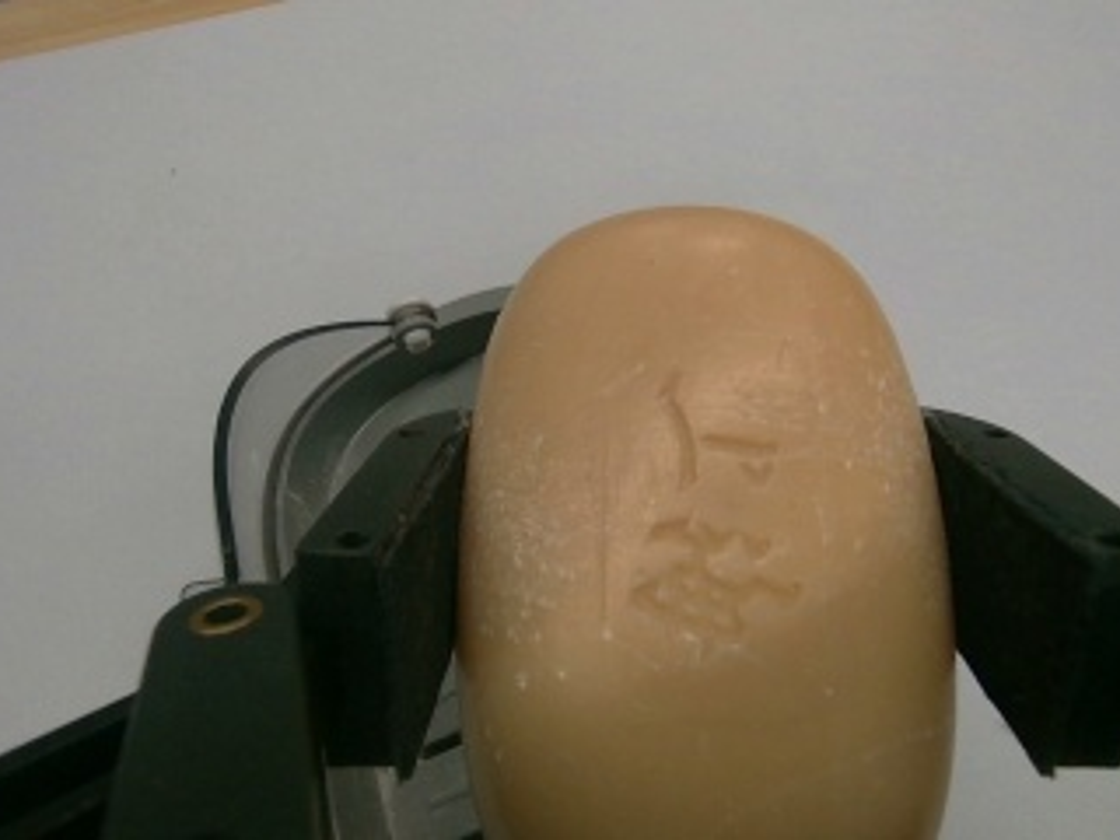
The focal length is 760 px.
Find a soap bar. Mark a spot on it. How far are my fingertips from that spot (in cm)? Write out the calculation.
Where the fingertips would meet: pixel (677, 470), depth ≈ 11.4 cm
Soap bar: pixel (708, 607), depth ≈ 7.0 cm
Forward = object depth − fingertip depth = 7.0 − 11.4 = -4.4 cm
Right of the fingertips ≈ -0.1 cm
Down from the fingertips ≈ 1.0 cm
Total distance = √(forward² + right² + down²) = √((-4.4)² + (-0.1)² + 1.0²) = 4.5 cm
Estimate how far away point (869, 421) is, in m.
0.081
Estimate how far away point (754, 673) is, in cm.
6.9
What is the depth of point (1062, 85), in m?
0.274
